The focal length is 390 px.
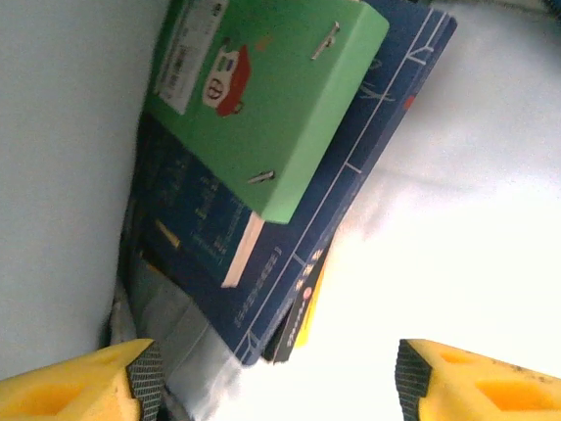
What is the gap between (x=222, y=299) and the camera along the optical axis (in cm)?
21.1

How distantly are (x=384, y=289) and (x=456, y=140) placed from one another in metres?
0.08

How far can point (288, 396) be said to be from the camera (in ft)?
0.76

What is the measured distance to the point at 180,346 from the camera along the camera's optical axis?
0.871 feet

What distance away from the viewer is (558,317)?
155 millimetres

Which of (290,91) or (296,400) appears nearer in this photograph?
(290,91)

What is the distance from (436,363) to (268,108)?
124 mm

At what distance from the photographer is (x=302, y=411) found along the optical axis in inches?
8.95

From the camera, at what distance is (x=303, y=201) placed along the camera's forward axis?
182mm

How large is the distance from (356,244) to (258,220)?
5.4 centimetres

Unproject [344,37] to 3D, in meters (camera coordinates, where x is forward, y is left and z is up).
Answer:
(0.144, -0.024, 0.065)

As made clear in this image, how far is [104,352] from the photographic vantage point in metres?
0.08

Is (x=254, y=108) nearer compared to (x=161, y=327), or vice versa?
(x=254, y=108)

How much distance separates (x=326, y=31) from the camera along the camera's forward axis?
0.15m

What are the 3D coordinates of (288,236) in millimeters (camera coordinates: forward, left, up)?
(187, -4, -13)

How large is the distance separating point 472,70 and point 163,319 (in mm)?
249

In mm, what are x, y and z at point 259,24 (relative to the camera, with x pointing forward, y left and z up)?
(176, 9, 85)

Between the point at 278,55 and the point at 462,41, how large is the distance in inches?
3.22

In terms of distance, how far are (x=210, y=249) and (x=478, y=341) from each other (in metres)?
0.14

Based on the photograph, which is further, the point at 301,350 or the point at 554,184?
the point at 301,350

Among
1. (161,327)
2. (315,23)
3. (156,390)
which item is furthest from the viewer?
(161,327)

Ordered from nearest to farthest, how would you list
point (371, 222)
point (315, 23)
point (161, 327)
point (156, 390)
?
point (156, 390) → point (315, 23) → point (371, 222) → point (161, 327)

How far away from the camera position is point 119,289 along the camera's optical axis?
0.954 ft
